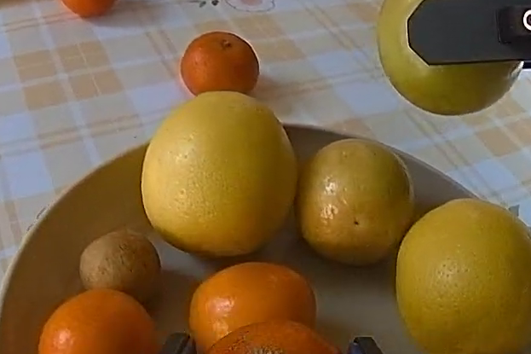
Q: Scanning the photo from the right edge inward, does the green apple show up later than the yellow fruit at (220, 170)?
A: no
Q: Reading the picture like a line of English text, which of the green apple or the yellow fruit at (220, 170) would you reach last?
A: the green apple
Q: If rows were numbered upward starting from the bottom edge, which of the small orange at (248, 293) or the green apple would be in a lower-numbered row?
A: the small orange
